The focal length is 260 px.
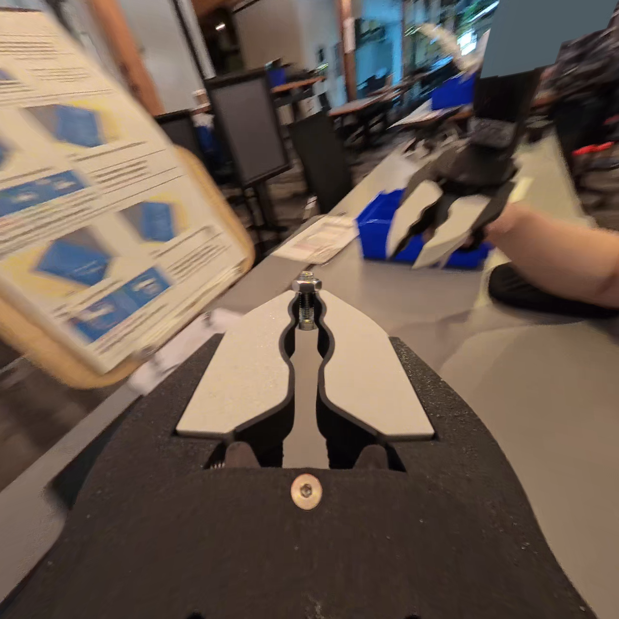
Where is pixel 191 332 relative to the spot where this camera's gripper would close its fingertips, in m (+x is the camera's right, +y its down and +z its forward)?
(-0.258, 0.059, 0.426)

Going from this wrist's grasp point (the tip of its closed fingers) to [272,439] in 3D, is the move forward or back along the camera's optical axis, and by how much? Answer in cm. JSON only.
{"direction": "back", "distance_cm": 7.2}

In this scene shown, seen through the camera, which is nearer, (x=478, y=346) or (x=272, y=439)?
(x=272, y=439)

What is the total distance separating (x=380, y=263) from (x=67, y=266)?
1.898 feet

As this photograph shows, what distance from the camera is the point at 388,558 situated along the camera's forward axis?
0.042 meters

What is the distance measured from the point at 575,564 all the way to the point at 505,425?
4.85 inches

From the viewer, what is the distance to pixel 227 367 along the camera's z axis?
0.081m

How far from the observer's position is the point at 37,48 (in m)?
0.342

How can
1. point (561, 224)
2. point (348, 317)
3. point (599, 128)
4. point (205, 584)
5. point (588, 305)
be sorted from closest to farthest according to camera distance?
point (205, 584)
point (348, 317)
point (561, 224)
point (588, 305)
point (599, 128)

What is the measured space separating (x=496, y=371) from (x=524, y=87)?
330 mm

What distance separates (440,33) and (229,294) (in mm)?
2365

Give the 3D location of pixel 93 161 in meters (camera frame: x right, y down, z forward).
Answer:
(-0.283, -0.195, 0.341)

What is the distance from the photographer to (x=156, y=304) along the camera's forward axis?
37.1 centimetres

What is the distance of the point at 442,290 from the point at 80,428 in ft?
2.322

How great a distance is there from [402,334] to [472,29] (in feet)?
21.846

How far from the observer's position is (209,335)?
0.552 m

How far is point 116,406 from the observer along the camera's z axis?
1.524 ft

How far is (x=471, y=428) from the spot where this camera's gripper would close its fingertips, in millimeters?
97

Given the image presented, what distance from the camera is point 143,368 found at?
1.697ft

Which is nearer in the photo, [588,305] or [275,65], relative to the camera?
[588,305]

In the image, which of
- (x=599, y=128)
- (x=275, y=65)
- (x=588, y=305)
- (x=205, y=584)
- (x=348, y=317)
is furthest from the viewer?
(x=275, y=65)

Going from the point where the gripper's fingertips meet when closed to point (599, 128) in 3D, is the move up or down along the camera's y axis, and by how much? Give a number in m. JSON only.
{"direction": "up", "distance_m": 1.029}

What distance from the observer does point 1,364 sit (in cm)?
197.7

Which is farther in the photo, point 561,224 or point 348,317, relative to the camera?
point 561,224

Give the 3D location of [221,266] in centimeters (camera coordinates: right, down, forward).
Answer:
(-15.4, -7.5, 45.4)

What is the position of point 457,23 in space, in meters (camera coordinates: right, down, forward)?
(2.799, -5.407, 4.907)

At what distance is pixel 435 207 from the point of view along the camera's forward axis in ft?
0.862
